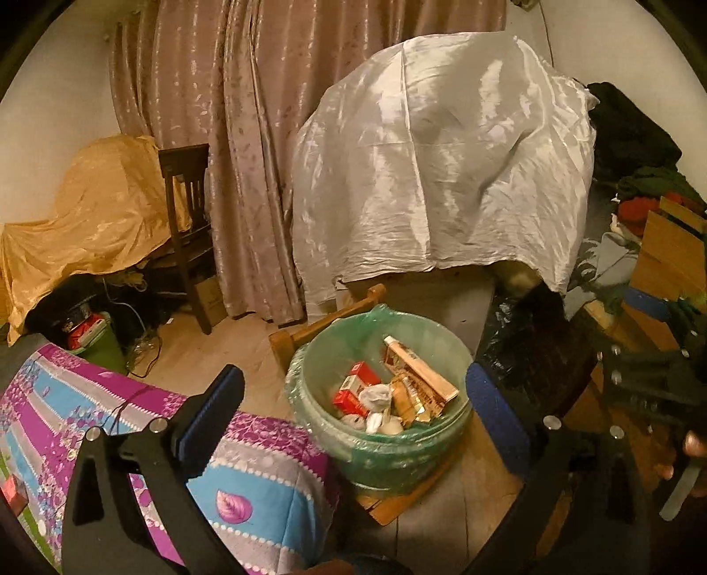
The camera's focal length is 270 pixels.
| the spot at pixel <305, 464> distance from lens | 11.2 inches |
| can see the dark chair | yes |
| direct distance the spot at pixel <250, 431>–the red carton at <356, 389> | 7.1 inches |
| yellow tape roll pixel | not in the image |
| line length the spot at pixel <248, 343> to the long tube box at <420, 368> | 41.5 inches |
